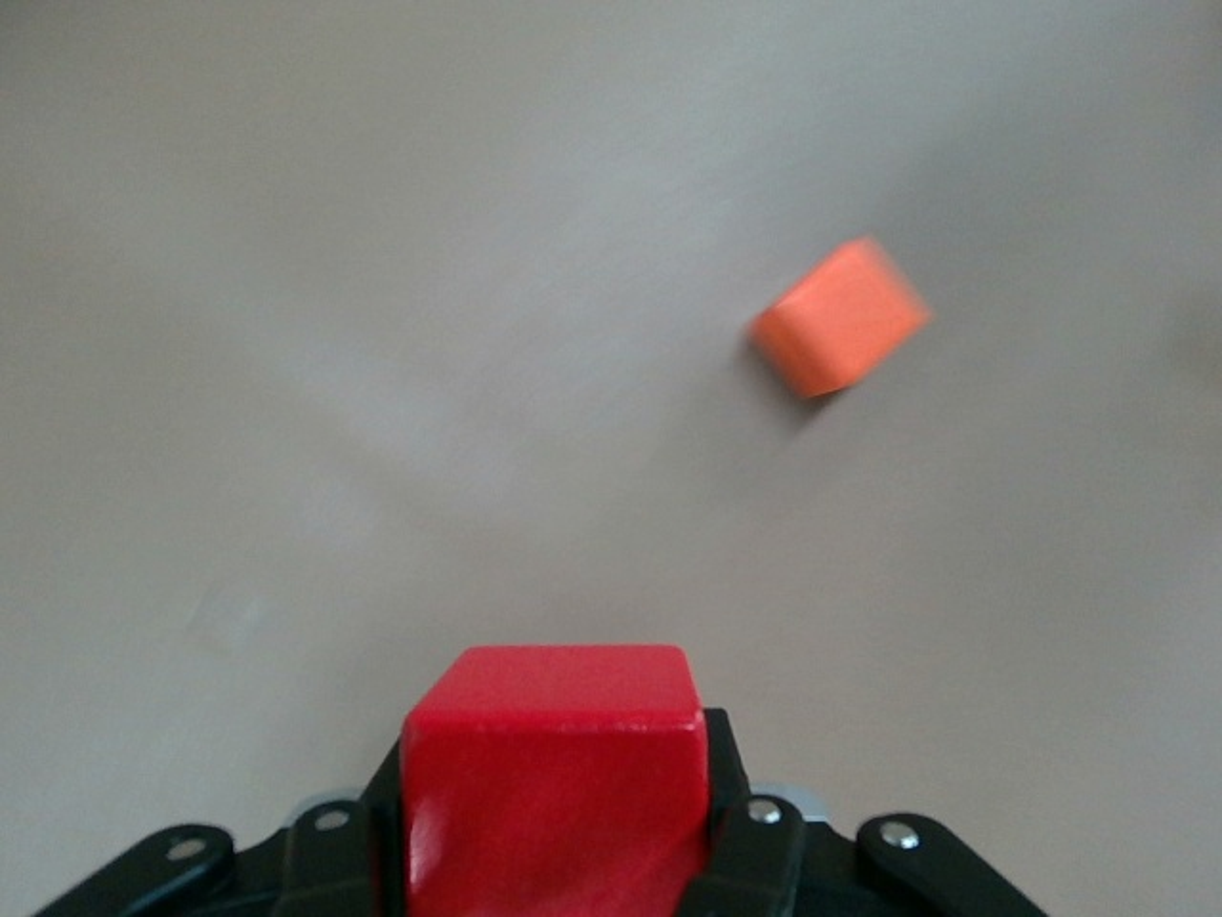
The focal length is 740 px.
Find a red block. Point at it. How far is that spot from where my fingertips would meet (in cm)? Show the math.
Where the fingertips would meet: at (570, 746), depth ≈ 16.4 cm
Red block: at (558, 759), depth ≈ 13.0 cm
Forward = object depth - fingertip depth = 13.0 - 16.4 = -3.4 cm
Right of the fingertips ≈ 0.0 cm
Down from the fingertips ≈ -1.1 cm
Distance = √(forward² + right² + down²) = √((-3.4)² + 0.0² + (-1.1)²) = 3.6 cm
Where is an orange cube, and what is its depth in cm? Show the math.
Position in the image: (854, 306)
Opposite edges: (804, 279), (876, 364)
Apparent span = √((876 - 804)² + (364 - 279)²) = 111 px
Real span ≈ 4.9 cm
Depth = focal length · real span / apparent span = 740 · 4.9 / 111 = 32.7 cm
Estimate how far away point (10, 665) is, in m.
0.323
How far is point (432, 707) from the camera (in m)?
0.136
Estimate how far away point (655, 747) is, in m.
0.130
